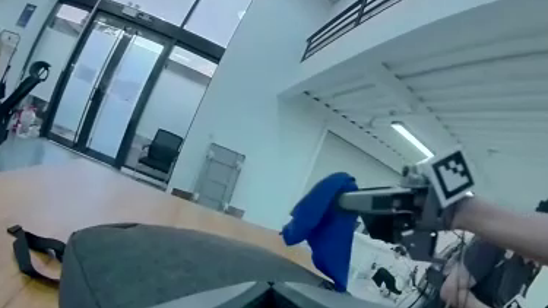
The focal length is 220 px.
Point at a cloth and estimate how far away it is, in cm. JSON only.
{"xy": [322, 222], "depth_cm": 31.7}
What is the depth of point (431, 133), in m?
3.017
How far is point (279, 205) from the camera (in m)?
4.223
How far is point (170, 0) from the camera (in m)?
3.381
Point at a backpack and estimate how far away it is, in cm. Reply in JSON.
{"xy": [162, 262], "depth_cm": 18.2}
